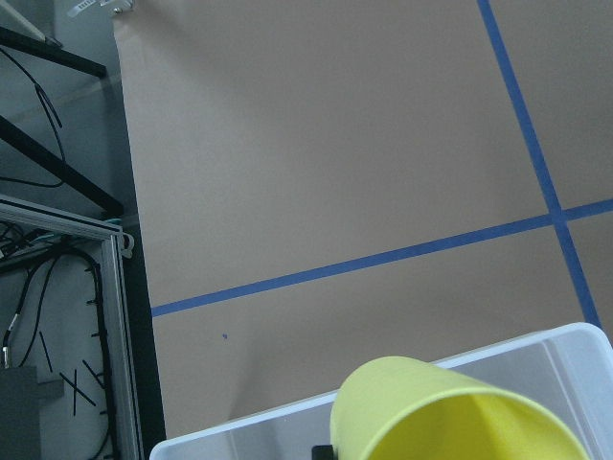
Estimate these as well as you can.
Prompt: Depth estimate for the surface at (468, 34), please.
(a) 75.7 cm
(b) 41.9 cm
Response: b

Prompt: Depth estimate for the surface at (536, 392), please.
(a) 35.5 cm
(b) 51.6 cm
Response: a

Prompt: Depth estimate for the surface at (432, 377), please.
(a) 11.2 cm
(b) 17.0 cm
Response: b

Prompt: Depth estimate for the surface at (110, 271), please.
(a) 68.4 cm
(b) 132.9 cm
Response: b

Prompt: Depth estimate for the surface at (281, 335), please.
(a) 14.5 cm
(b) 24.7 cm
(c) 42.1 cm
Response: c

